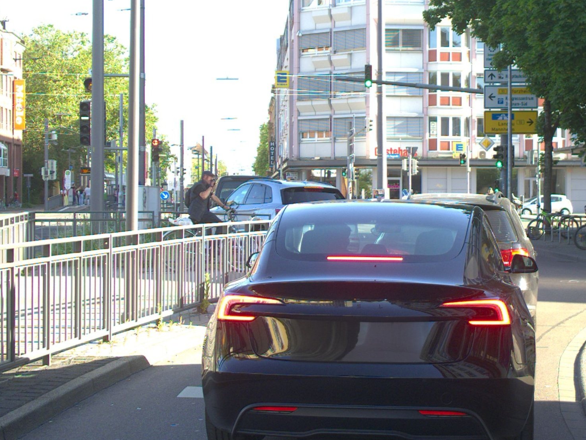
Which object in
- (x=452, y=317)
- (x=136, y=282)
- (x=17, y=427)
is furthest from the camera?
(x=136, y=282)

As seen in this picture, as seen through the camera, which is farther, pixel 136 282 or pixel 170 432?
pixel 136 282

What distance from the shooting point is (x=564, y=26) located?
2885 centimetres

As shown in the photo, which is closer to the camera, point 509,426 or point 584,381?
point 509,426

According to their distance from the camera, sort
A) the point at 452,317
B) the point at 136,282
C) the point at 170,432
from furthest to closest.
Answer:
the point at 136,282 → the point at 170,432 → the point at 452,317

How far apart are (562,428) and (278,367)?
8.74 ft

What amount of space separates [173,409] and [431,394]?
3.03 m

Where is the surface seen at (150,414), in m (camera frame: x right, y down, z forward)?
(-0.95, 1.29, 9.10)

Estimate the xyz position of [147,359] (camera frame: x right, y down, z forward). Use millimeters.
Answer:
(-1176, 1124, 11011)

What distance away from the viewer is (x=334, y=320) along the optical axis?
6.95 m

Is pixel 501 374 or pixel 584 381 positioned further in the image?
pixel 584 381

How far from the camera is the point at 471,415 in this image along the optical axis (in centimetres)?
673

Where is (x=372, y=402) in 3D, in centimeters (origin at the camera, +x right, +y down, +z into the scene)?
(40, 91, 680)

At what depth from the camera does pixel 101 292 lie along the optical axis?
1136 cm

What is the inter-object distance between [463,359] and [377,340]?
447mm

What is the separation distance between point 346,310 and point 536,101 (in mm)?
42885

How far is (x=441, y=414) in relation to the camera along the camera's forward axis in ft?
22.2

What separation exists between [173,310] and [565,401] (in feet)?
15.0

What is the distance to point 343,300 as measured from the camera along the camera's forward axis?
6.83 m

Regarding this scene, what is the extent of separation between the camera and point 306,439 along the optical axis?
22.8 feet

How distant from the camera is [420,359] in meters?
6.76

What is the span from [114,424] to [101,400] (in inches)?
36.1

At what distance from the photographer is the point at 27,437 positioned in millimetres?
8043
